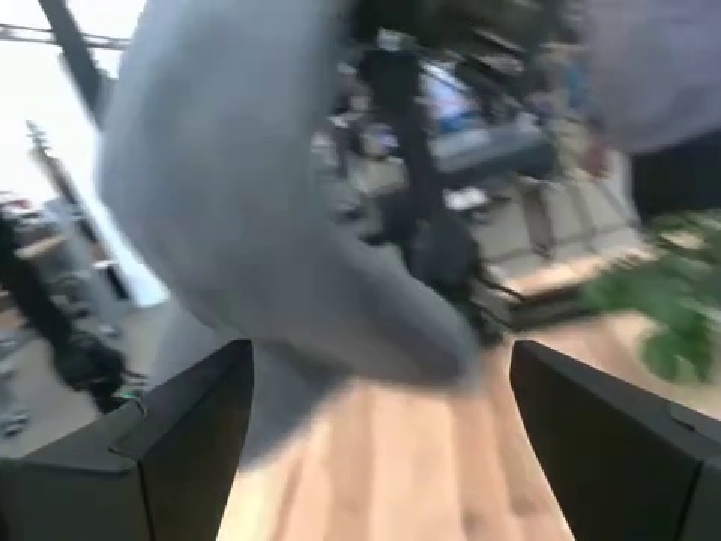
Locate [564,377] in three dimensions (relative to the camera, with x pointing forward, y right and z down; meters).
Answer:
(0.087, 0.035, 0.019)

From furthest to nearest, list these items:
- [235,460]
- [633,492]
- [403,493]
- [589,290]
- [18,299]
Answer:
[18,299]
[589,290]
[403,493]
[235,460]
[633,492]

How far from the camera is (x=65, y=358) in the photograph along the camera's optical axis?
0.792m

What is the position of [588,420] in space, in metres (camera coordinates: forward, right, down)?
(0.080, 0.037, 0.024)

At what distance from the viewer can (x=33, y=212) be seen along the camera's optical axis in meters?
4.603

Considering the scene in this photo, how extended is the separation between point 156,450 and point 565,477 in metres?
0.069

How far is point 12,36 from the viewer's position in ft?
13.535

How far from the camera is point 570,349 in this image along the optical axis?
62.3cm

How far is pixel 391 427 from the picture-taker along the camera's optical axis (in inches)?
23.73

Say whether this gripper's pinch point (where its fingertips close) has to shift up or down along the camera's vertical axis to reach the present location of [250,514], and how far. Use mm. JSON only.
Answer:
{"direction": "down", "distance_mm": 254}

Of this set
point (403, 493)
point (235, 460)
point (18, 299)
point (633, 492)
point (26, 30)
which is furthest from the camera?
point (26, 30)

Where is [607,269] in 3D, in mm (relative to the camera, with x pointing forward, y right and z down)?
(575, 285, -1)

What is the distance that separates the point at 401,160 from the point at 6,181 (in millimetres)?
5183

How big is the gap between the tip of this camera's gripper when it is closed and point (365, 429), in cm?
53.8

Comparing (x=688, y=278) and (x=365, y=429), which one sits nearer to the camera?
(x=688, y=278)

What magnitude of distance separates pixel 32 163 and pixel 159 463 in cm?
553.8

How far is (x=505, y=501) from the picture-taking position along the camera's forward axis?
45.1cm

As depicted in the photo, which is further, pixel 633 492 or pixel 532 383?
pixel 532 383

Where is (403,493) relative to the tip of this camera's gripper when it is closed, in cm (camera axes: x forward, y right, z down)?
(38.8, 3.7, 20.8)

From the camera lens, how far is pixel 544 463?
0.308 feet

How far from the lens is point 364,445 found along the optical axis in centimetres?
58.7

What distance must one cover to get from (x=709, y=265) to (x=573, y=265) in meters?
0.286

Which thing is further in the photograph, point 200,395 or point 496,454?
point 496,454

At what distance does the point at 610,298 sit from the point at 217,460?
56.2 cm

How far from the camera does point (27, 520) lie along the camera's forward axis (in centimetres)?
3.9

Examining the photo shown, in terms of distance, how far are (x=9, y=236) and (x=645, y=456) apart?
2.830 ft

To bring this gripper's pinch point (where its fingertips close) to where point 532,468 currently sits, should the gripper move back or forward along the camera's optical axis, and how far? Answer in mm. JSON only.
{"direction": "forward", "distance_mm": 366}
